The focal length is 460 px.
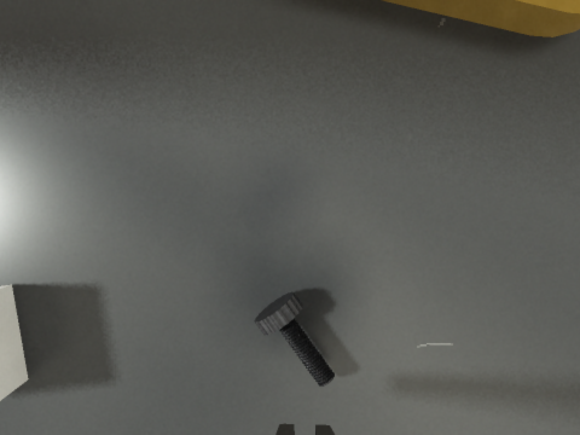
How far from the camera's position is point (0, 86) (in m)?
0.181

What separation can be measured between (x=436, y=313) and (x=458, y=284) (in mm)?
15

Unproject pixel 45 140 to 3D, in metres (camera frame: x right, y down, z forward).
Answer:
(-0.099, -0.031, 0.183)

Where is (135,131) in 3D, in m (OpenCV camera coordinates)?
(-0.062, -0.035, 0.184)

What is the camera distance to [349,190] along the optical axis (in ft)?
0.615

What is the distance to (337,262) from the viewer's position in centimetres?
18.9

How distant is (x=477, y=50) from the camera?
185 mm

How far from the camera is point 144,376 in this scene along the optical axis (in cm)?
19.0

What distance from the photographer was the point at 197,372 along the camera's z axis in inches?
7.49

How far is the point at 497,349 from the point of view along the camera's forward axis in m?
0.193

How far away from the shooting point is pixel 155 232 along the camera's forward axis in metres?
0.186

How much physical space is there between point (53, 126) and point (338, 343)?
14.6cm

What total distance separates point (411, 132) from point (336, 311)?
79mm

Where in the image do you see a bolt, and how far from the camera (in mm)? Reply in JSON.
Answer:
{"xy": [296, 337], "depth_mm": 178}

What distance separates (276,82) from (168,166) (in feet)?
0.180
